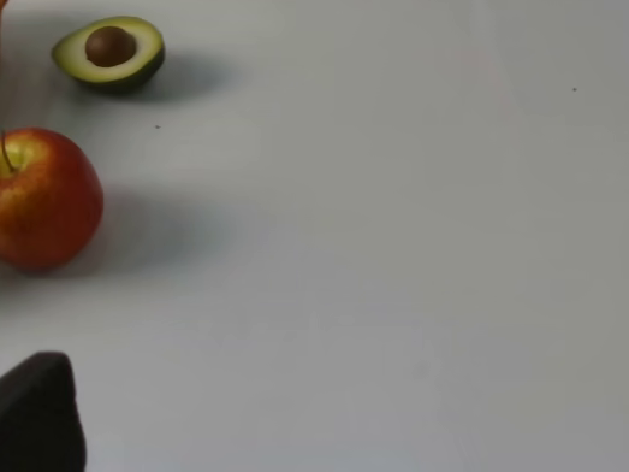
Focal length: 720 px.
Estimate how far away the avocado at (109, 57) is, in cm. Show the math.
Physical size ≈ 7.3 cm
Edge pixels: (72, 76), (161, 32)
Size in pixels = √((161 − 72)² + (76 − 32)²) = 99 px
Depth = focal length × physical size ÷ size in pixels = 720 × 7.3 ÷ 99 = 53.1 cm
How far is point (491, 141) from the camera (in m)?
0.522
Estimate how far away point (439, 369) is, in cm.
40.4
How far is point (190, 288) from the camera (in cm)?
44.3
